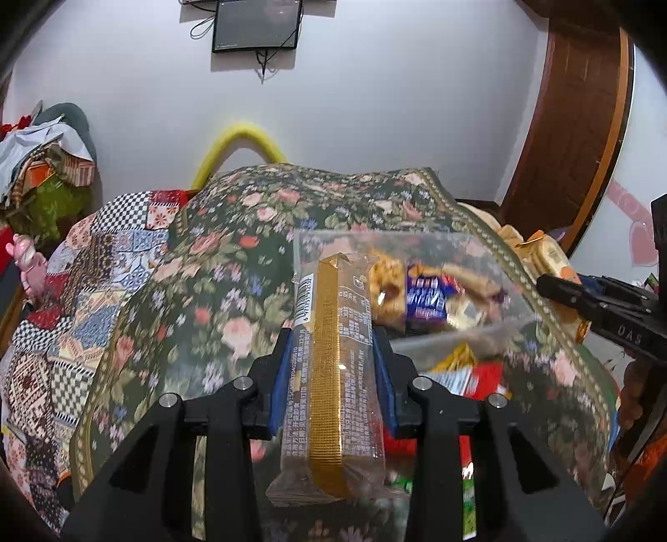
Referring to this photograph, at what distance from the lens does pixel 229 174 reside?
0.598 metres

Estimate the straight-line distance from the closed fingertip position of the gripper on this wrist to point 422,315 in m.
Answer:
0.155

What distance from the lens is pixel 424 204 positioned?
552 mm

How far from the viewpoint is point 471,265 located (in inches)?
13.04

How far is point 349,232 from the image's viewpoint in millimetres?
299

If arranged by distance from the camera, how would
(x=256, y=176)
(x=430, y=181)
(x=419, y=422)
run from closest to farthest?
1. (x=419, y=422)
2. (x=256, y=176)
3. (x=430, y=181)

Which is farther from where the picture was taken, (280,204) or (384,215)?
(384,215)

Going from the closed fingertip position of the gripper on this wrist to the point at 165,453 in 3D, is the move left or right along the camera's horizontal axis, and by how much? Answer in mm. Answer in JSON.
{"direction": "left", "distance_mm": 42}

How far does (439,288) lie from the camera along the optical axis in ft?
0.860

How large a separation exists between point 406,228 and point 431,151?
138.5 centimetres

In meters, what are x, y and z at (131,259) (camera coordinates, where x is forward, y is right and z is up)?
(0.577, -0.590, 0.029)

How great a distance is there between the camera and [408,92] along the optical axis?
1189 mm

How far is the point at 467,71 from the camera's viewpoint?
1119 mm

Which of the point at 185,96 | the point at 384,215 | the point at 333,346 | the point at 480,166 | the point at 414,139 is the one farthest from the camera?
the point at 480,166

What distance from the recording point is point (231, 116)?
104.5cm

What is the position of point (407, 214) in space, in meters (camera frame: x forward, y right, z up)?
(0.503, 0.150, 0.112)

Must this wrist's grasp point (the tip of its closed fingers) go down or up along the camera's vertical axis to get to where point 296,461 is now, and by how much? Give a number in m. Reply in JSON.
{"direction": "down", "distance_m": 0.028}

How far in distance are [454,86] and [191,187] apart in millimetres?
1711

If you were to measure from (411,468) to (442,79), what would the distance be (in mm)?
1763

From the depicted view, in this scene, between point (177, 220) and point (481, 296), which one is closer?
point (481, 296)

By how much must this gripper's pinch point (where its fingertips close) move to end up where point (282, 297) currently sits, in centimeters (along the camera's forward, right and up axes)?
(18.0, -6.3, 0.0)

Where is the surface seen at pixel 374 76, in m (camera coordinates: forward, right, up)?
(1.087, 0.217, 1.040)

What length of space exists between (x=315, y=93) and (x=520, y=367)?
1.372m

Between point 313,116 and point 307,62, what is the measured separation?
0.307m

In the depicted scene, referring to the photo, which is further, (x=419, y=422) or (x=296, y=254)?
(x=296, y=254)

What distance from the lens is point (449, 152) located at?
61.12 inches

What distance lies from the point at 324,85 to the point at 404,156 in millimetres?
693
